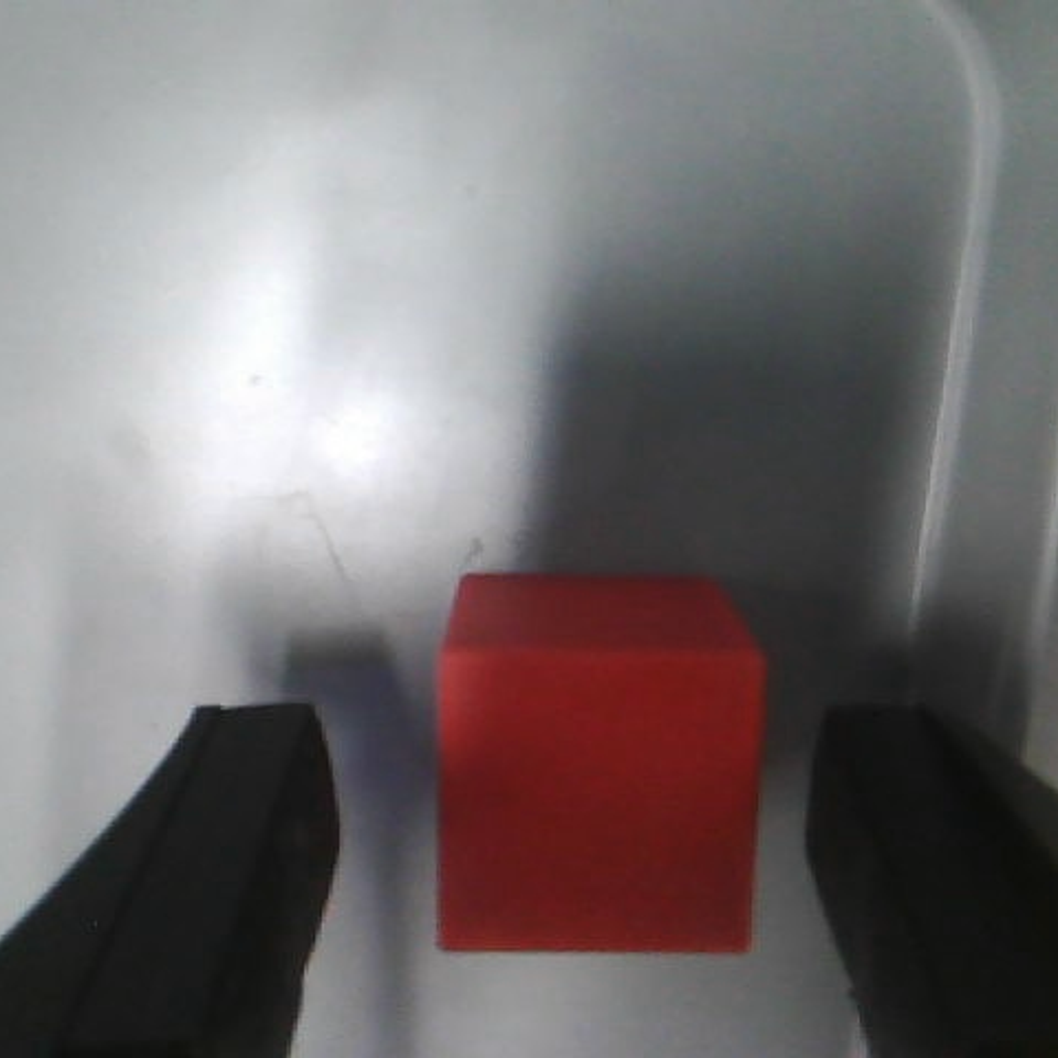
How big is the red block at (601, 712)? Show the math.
Real size ≈ 4.3 cm
Edges: (598, 948), (603, 578)
Size in pixels = √((603 − 598)² + (948 − 578)²) = 370 px
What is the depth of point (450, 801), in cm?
11.5
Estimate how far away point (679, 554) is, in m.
0.143
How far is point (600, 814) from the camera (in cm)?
11.4
